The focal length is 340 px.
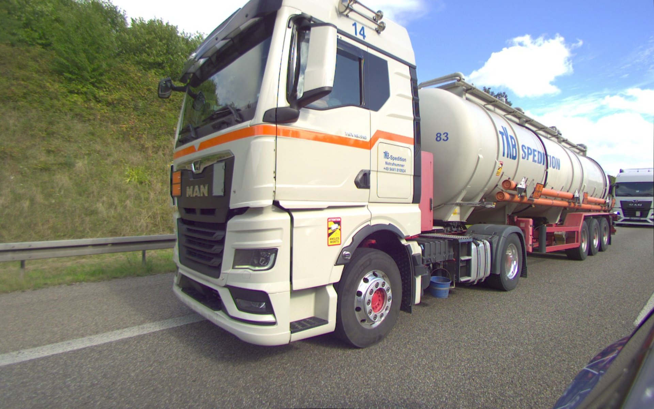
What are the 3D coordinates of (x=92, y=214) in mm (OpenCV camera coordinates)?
(-7001, 395, 10264)

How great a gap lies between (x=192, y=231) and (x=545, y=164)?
24.0 ft

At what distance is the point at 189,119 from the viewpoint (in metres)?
4.54

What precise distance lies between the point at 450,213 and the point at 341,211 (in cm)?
339

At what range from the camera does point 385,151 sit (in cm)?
362

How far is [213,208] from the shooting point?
138 inches

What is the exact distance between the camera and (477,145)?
17.6 ft

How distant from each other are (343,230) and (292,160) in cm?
81

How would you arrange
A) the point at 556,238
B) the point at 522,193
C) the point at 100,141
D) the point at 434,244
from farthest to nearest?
the point at 100,141
the point at 556,238
the point at 522,193
the point at 434,244

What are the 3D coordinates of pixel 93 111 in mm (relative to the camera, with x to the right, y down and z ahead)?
(-10304, -3847, 15183)

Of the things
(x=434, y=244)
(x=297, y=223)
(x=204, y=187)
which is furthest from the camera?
(x=434, y=244)

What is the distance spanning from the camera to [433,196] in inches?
191

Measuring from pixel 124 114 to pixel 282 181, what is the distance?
17.1 m

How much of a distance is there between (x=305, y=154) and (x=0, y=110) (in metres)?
15.9

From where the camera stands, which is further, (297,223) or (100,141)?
(100,141)

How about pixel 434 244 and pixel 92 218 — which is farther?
pixel 92 218

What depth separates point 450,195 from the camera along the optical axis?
5.69 meters

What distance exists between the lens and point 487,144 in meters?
5.55

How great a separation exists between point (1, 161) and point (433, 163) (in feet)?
43.9

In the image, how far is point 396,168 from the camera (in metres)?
3.75

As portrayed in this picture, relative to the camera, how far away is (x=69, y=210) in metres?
10.1

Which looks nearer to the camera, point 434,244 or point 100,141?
point 434,244

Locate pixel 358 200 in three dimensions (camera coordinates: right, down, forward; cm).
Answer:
(35, 0, 335)
